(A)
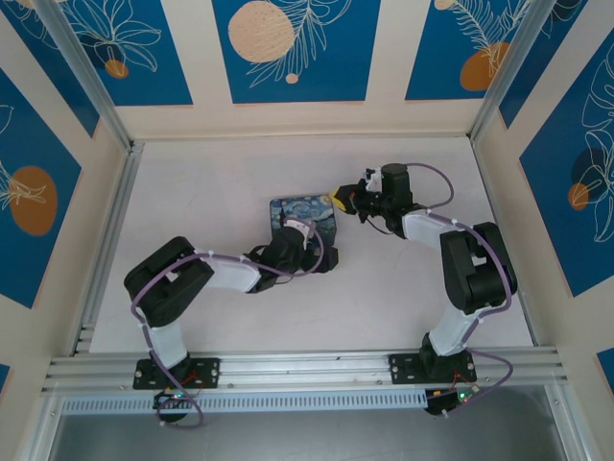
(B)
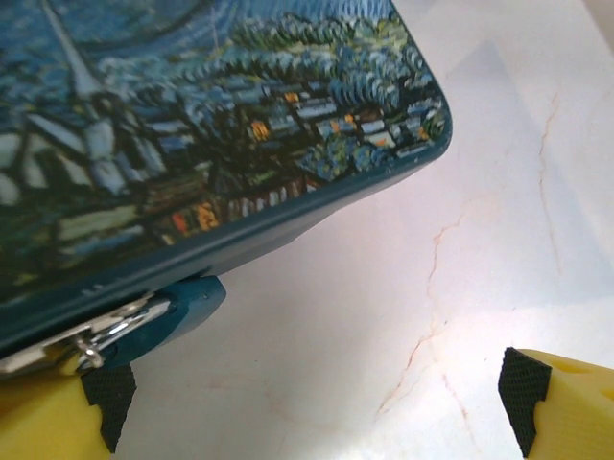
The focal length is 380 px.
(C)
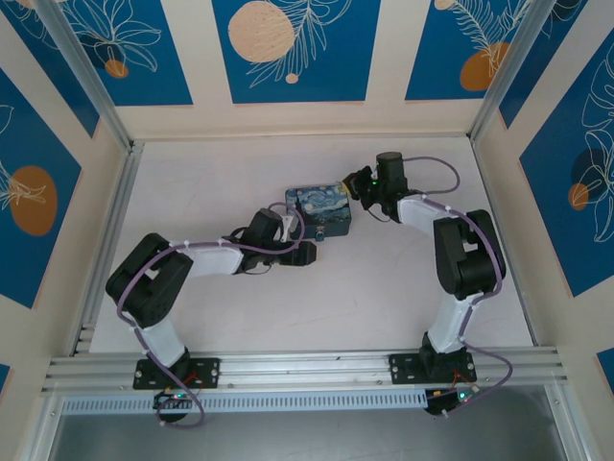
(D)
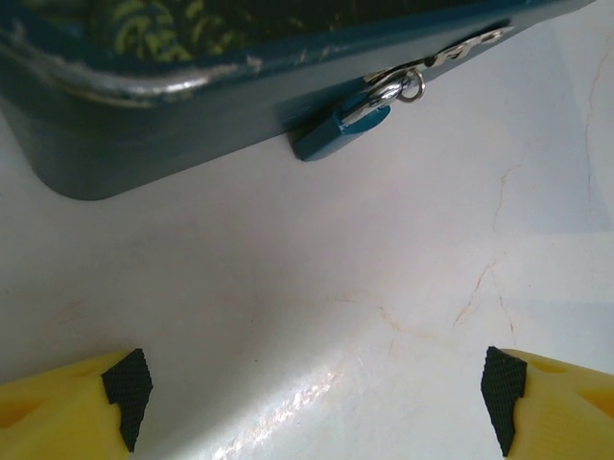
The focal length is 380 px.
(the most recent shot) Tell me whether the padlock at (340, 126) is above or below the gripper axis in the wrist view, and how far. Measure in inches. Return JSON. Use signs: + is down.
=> {"down_in": -2.0}
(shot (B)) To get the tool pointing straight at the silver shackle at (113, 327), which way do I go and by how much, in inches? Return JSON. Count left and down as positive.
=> {"left_in": 1.4, "down_in": -1.1}
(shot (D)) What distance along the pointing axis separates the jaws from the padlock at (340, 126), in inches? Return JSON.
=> {"result_in": 1.8}
